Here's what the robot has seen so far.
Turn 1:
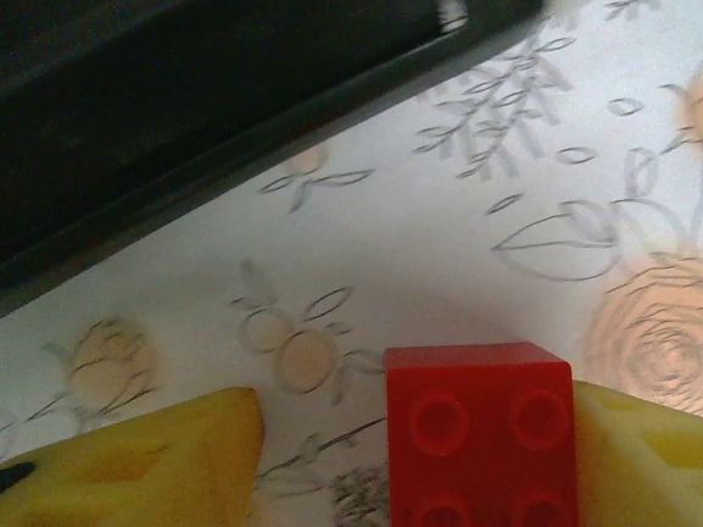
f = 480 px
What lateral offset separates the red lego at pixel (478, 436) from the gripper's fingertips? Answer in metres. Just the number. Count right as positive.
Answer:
0.012
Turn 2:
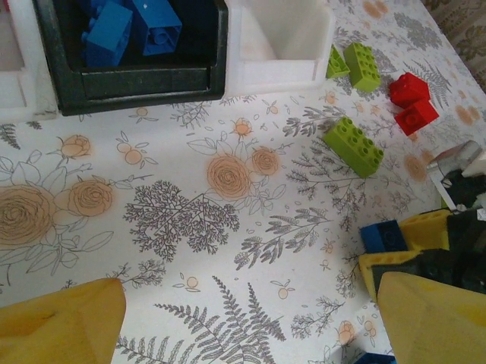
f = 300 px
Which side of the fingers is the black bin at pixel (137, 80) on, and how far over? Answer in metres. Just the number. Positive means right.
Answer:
-0.078
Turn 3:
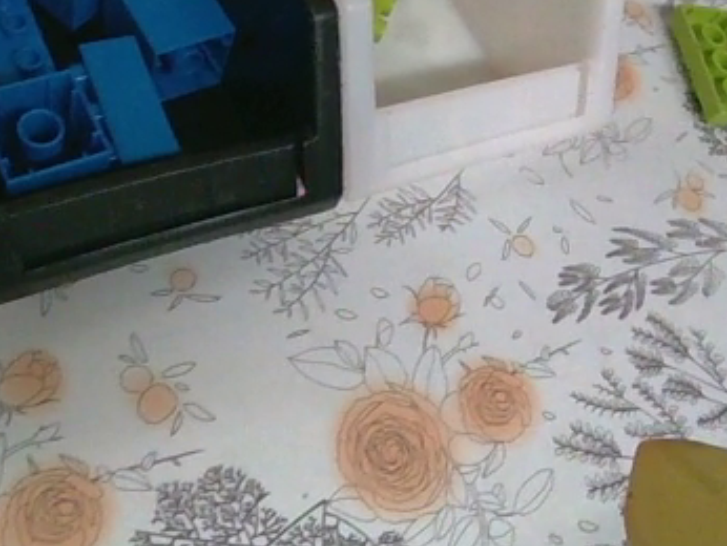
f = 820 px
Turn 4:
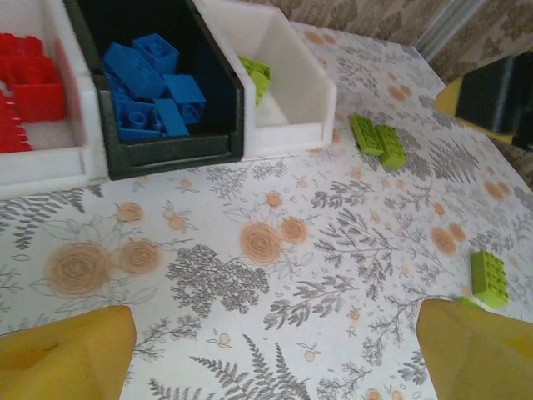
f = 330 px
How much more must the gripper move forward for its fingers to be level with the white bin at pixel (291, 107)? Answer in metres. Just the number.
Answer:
0.343
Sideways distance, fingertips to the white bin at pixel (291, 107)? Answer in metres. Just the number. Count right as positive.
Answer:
0.025
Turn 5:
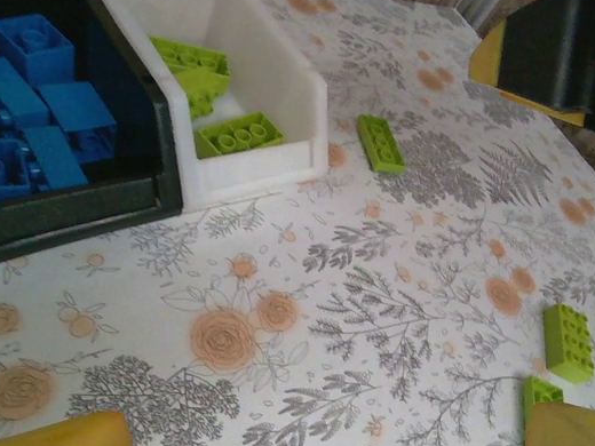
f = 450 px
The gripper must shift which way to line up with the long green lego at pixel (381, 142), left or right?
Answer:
right
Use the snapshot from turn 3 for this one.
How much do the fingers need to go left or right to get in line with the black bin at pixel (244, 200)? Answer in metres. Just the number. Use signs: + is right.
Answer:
-0.017
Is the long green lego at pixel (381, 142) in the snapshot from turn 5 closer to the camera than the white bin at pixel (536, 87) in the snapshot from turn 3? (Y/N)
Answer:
N
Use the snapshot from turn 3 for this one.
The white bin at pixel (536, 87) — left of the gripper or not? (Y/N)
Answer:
N
